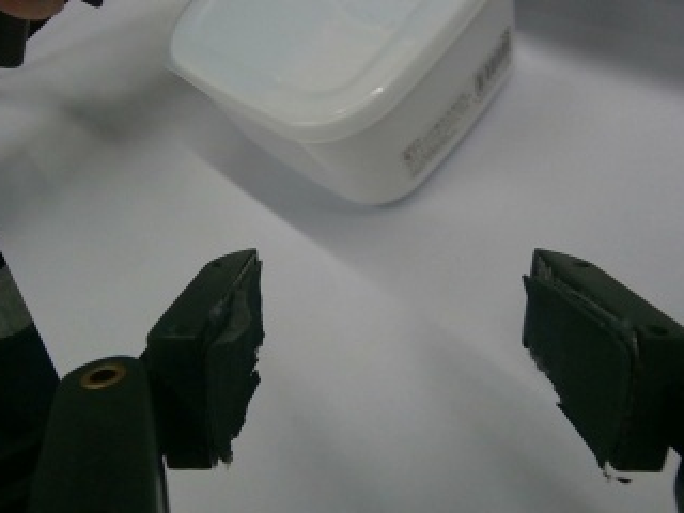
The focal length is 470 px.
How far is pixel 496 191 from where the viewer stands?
0.185 metres

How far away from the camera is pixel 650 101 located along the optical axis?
0.574 ft

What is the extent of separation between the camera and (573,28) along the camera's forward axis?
0.203 meters

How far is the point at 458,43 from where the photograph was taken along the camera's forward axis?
0.164 meters

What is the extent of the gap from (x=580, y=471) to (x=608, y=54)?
16.4cm

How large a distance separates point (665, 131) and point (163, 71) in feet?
0.970

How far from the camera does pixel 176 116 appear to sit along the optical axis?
291mm

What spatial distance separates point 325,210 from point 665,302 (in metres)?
0.136

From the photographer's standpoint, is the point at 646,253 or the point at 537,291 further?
the point at 646,253

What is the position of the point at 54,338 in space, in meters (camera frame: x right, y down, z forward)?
(-0.154, 0.044, 0.251)

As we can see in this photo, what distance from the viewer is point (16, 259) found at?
0.967ft

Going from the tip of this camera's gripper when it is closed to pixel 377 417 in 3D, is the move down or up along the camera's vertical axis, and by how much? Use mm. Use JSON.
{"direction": "down", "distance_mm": 50}

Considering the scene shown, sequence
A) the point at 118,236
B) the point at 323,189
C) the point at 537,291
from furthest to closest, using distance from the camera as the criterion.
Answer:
the point at 118,236 → the point at 323,189 → the point at 537,291

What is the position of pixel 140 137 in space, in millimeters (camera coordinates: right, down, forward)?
(-128, -75, 297)

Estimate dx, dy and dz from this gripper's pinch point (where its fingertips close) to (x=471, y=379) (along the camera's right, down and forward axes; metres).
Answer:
(0.033, 0.034, 0.047)

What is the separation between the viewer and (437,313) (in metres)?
0.174

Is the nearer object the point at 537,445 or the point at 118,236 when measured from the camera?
the point at 537,445

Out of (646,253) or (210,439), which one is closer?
(210,439)

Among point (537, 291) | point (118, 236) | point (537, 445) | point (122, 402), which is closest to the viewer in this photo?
point (122, 402)

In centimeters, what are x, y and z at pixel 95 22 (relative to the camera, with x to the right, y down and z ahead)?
(-20.7, -19.6, 39.1)

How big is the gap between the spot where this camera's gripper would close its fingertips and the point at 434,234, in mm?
82

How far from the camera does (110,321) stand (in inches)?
9.46

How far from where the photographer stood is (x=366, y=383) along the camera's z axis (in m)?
0.173

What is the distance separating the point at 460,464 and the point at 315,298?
3.38 inches

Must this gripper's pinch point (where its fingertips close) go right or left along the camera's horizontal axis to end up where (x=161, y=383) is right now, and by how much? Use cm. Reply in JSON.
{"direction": "left", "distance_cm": 3.9}

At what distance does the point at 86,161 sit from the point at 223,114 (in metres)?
0.107

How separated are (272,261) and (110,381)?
0.148 metres
